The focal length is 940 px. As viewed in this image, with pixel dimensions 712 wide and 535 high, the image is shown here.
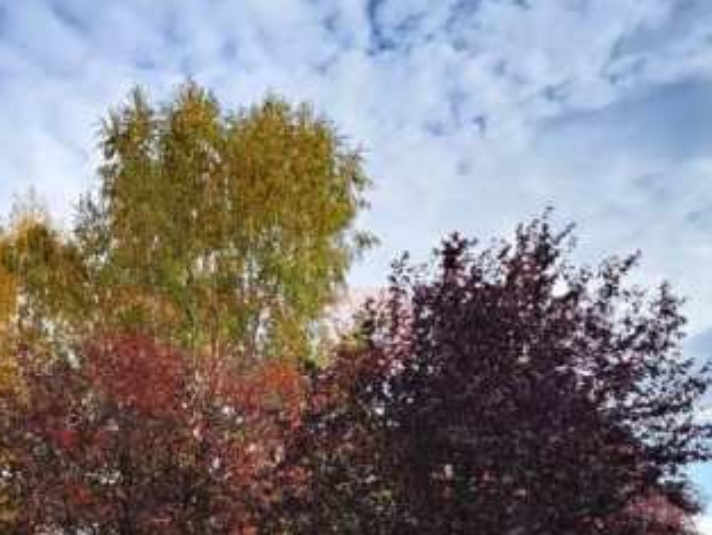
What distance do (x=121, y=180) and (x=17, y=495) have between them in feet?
25.4

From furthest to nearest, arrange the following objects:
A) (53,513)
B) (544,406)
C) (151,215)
(151,215), (53,513), (544,406)

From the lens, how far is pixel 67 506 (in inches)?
618

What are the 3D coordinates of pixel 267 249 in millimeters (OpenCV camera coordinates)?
(-2056, -379, 21454)

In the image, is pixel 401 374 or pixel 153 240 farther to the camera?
pixel 153 240

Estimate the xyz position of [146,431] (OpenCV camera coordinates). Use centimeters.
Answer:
(-371, 290, 1620)

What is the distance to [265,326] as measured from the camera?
21.4 meters

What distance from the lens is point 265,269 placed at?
21.5m

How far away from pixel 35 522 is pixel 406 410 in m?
8.82

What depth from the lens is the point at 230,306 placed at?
833 inches

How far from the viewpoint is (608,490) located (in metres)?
11.0

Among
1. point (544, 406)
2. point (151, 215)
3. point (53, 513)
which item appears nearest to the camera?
point (544, 406)

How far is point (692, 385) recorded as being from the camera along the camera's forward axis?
12174 mm

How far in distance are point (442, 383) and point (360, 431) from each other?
1303 millimetres

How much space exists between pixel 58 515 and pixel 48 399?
6.82 ft

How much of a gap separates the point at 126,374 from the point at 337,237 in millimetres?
7831

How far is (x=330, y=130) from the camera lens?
2310 cm

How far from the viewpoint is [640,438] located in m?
11.8

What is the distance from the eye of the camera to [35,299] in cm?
2208

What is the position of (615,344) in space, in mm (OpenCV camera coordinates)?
(3155, 992, 12048)

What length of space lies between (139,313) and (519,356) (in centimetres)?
1152

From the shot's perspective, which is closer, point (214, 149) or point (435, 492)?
point (435, 492)

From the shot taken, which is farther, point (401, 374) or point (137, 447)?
point (137, 447)
